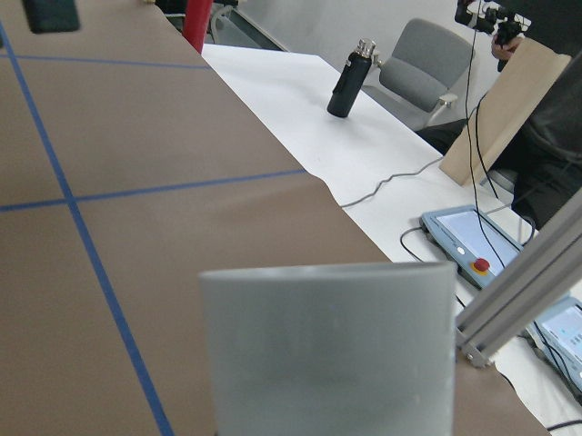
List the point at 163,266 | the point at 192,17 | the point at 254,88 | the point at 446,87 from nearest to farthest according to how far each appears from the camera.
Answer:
the point at 163,266 → the point at 192,17 → the point at 254,88 → the point at 446,87

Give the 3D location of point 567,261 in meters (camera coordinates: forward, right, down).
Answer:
(0.442, 0.290, 0.047)

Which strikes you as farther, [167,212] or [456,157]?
[456,157]

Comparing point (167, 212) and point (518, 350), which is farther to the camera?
point (518, 350)

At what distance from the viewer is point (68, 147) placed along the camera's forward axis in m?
0.614

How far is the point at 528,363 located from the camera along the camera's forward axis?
2.419 ft

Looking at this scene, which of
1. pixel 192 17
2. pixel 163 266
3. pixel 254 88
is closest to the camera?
pixel 163 266

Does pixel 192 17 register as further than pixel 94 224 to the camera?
Yes

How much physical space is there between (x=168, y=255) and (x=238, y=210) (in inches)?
5.68

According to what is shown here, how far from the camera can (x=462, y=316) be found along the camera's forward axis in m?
0.544

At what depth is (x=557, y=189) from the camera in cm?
130.3

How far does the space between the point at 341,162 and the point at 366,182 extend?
3.39 inches

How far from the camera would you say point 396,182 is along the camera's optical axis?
1093 millimetres

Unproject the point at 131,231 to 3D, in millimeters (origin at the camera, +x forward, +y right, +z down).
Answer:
(533, -204, 19)

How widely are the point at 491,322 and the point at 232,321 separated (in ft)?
1.529

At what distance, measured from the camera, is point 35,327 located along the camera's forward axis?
0.402 m

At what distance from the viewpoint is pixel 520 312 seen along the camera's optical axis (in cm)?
48.7

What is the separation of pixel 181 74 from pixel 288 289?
880 millimetres

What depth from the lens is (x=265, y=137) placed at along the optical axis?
0.823 metres

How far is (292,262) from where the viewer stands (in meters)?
0.585

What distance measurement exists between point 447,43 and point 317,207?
211.9 centimetres

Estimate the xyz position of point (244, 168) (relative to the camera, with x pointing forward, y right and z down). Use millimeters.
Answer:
(720, -82, -83)

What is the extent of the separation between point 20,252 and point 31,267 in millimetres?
25
